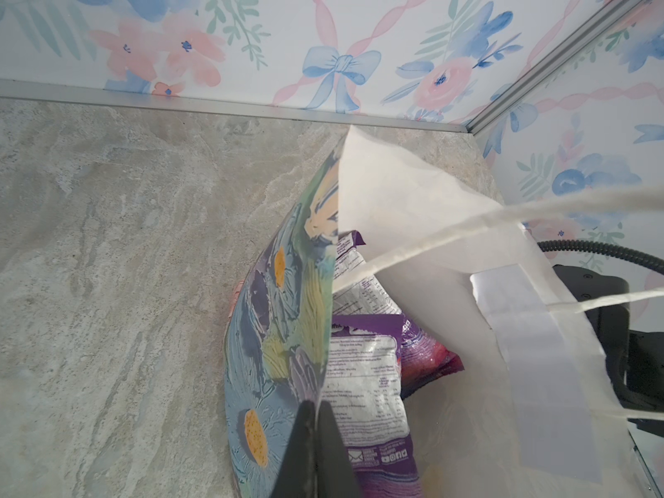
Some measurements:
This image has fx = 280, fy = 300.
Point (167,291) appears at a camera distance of 0.297 m.
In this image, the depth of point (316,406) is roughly 0.086 m.
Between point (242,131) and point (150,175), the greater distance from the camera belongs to point (242,131).
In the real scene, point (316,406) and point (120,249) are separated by 0.305 m, point to point.
